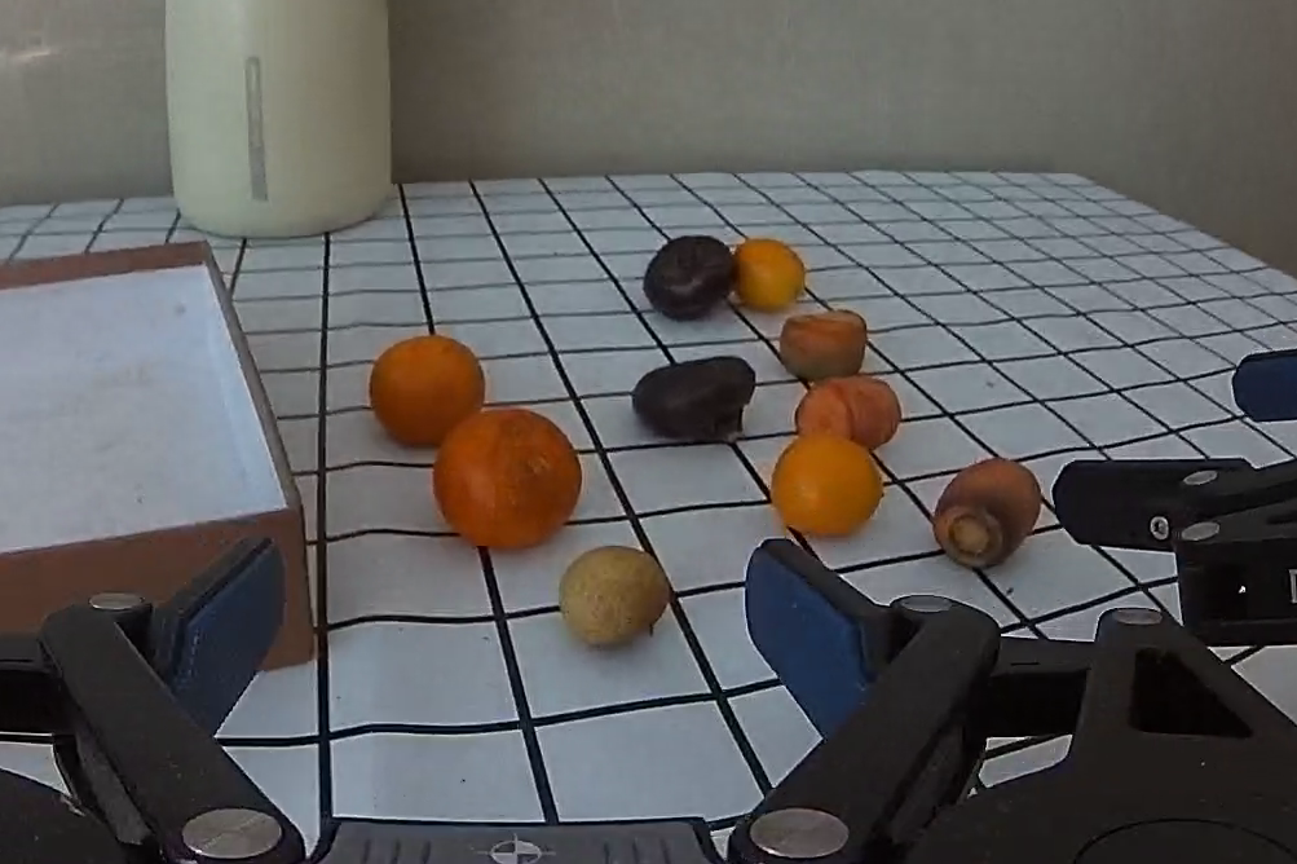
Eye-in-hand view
Left/right direction to push the small tan fruit at [612, 596] to the cream thermos jug: left.
Against the small tan fruit at [612, 596], in depth from the camera, the cream thermos jug is farther.
The way the cream thermos jug must go, vertically in the frame, to land at the small tan fruit at [612, 596] is down.
